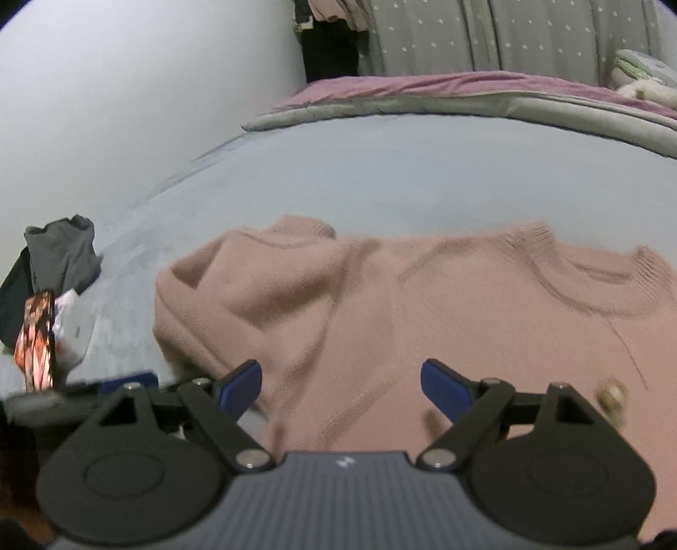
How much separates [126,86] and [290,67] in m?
1.259

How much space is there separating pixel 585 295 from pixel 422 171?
33.2 cm

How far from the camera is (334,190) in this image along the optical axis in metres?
0.466

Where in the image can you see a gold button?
(611, 391)

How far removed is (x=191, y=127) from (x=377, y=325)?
71.68 inches

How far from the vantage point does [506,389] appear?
8.4 centimetres

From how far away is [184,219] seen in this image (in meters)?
0.537

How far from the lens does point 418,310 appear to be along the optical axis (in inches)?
8.80

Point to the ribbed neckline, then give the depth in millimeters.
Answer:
(593, 275), 206 millimeters

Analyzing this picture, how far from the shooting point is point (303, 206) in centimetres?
44.6

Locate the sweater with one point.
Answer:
[381, 305]

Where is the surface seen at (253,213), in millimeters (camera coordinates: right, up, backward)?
(-144, 123, -472)

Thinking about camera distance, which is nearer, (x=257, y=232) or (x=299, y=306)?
(x=299, y=306)

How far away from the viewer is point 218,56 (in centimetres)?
143.3

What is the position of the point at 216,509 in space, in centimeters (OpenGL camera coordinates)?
(-2.1, -3.6, -4.0)

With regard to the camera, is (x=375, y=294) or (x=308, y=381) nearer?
(x=308, y=381)

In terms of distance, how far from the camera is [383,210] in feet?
1.261

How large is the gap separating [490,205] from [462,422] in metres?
0.342

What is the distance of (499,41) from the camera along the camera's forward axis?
53.50 inches

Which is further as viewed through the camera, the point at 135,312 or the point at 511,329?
the point at 135,312

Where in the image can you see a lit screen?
(36, 338)
